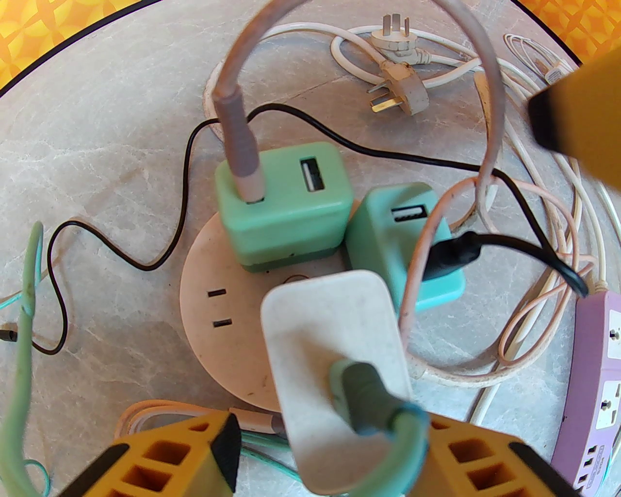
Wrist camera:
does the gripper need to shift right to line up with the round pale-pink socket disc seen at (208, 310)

no

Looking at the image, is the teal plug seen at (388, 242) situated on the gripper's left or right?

Right!

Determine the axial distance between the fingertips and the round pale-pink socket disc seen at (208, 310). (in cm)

4.2 cm or so.

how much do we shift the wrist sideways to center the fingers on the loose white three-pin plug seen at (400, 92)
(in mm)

67 mm right, more or less.

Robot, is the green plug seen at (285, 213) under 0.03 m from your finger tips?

no

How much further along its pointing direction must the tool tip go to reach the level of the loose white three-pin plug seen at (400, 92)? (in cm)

Something like 13.9 cm.

